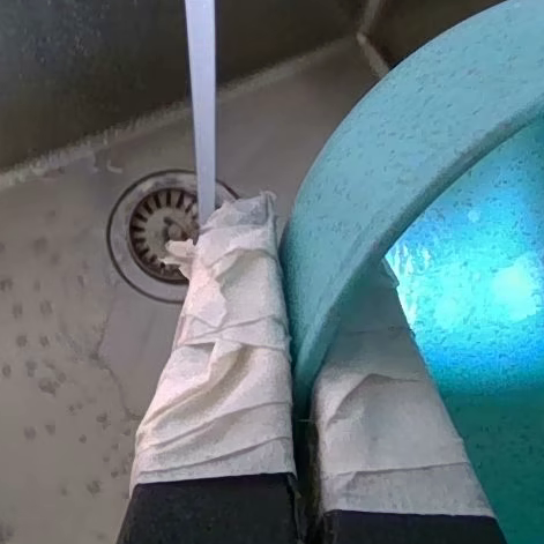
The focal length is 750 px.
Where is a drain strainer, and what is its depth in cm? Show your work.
Location: (154, 216)
Opposite edges: (140, 291), (164, 172)
Size in the image = √((164 − 140)² + (291 − 172)²) = 121 px
Actual size ≈ 10.5 cm
Distance = focal length × actual size ÷ size in the image = 750 × 10.5 ÷ 121 = 65.1 cm
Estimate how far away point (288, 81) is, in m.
0.671
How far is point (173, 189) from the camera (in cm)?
63.1
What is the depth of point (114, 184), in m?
0.631
